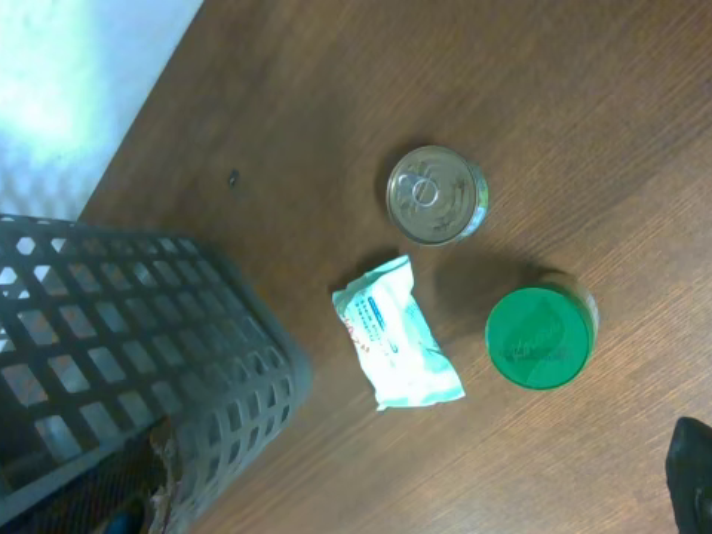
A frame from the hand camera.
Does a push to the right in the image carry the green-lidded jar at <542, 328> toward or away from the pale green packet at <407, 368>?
away from
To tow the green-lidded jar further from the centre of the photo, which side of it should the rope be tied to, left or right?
right
